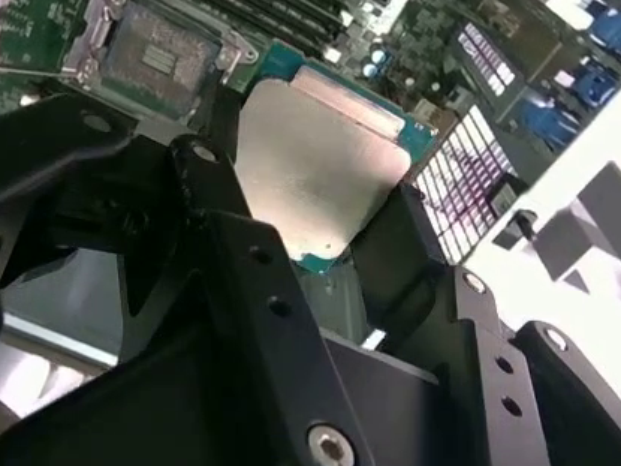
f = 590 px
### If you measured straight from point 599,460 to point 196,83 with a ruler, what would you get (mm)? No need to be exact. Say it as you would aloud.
Three hundred six millimetres.

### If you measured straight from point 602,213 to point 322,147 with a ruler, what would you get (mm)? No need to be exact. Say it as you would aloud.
Three hundred two millimetres.

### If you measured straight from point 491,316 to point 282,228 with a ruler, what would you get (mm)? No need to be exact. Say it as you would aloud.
Fifty-nine millimetres.

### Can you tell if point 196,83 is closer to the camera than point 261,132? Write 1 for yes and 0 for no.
0

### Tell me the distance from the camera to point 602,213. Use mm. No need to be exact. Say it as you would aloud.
Three hundred eighty-two millimetres.

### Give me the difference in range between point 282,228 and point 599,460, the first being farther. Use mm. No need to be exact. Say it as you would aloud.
Fifty-three millimetres.

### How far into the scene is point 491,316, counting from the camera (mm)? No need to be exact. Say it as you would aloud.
One hundred thirteen millimetres.

